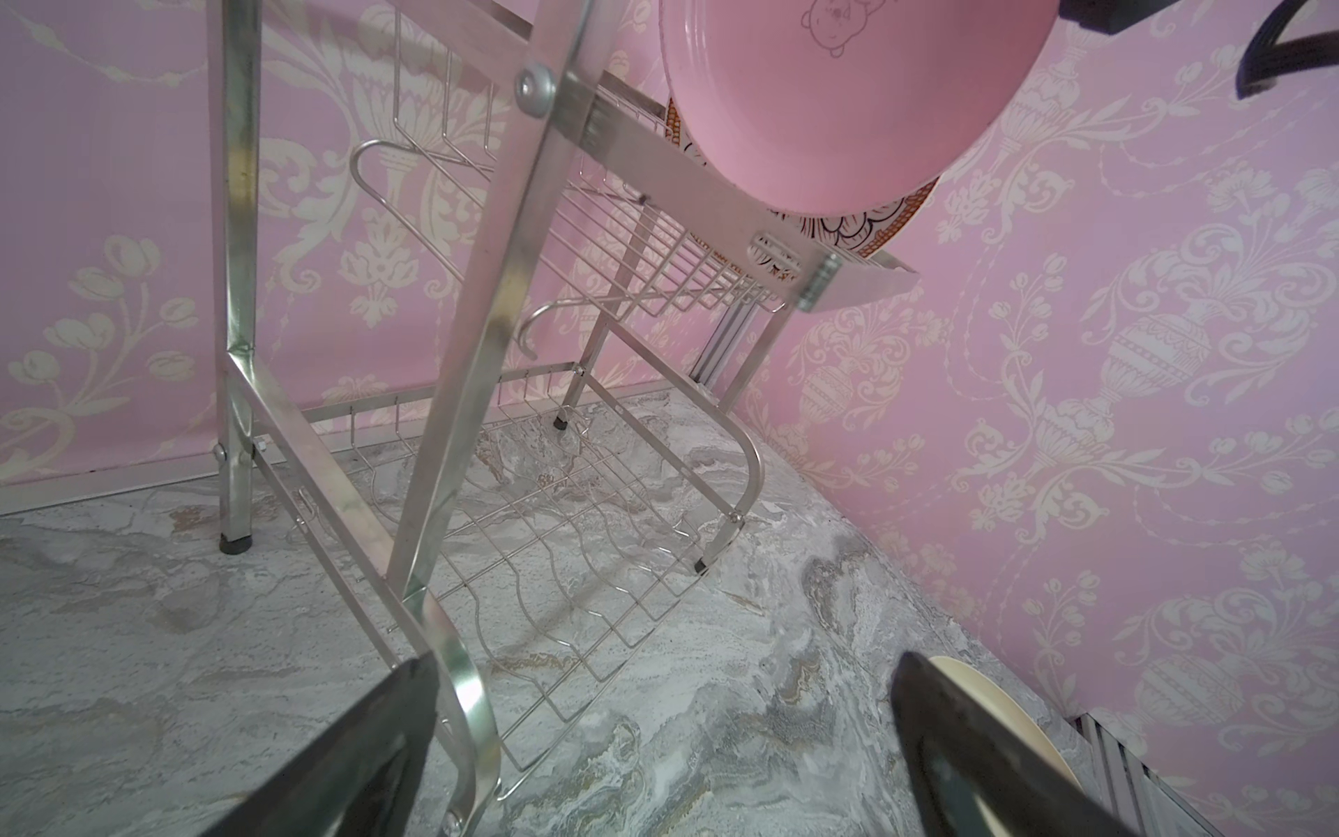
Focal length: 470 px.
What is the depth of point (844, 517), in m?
0.74
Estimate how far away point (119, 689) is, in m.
0.24
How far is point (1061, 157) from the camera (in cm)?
59.0
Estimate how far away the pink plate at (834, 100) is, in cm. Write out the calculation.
Physical size ≈ 17.4 cm
Edges: (679, 108), (1003, 108)
Apparent size = 1003 − 679 = 324 px
Depth = focal length × physical size / apparent size = 470 × 17.4 / 324 = 25.2 cm
